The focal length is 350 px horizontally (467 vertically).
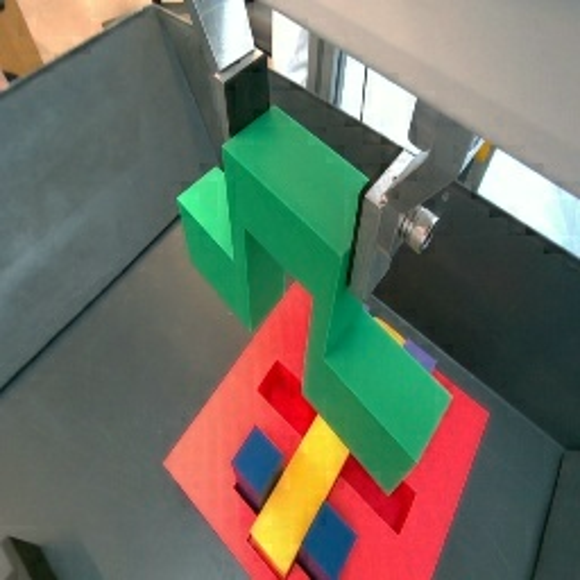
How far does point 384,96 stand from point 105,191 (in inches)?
15.51

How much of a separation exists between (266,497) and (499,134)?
0.917 feet

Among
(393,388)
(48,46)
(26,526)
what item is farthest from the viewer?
(48,46)

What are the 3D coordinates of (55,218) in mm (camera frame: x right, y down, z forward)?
(-290, -68, 445)

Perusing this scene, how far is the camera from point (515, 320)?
36.8 centimetres

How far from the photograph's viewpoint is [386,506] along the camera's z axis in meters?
0.357

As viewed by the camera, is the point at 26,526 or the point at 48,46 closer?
the point at 26,526

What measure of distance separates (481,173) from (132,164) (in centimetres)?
45.0

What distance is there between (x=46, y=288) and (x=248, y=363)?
0.894ft

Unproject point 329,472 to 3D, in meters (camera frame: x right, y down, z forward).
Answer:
(0.040, 0.118, 0.303)

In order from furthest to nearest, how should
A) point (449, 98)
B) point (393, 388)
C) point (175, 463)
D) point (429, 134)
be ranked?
point (175, 463)
point (393, 388)
point (429, 134)
point (449, 98)

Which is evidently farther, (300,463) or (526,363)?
(526,363)

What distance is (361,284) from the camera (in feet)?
0.423

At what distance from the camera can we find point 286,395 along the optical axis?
0.406 metres

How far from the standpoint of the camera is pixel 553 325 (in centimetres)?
34.3

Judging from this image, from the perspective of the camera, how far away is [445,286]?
40.6 cm

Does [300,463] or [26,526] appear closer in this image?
[300,463]

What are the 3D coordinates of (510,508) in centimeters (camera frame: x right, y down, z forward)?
(23.8, 17.2, 36.7)

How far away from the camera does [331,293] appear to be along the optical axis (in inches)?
5.34

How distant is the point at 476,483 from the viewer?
1.238ft

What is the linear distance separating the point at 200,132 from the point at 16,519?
0.436 metres

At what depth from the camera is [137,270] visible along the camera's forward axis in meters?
0.493

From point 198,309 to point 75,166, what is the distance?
21.3cm
